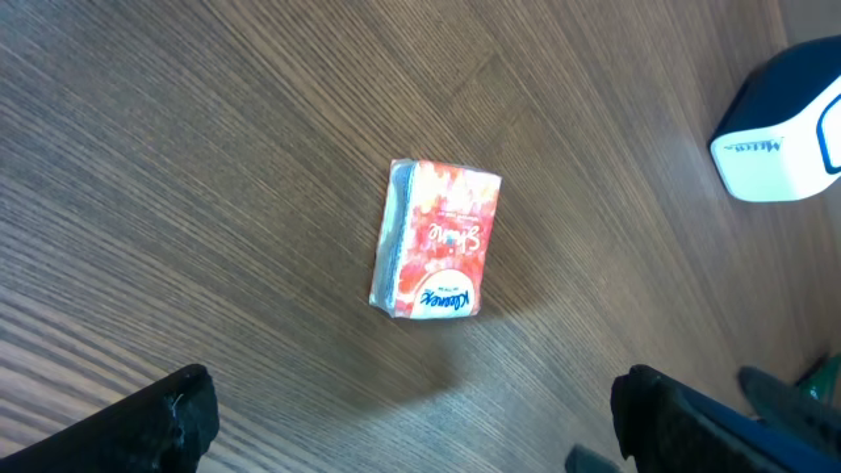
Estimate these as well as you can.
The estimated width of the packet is 5.4 centimetres.
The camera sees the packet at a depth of 19.9 centimetres.
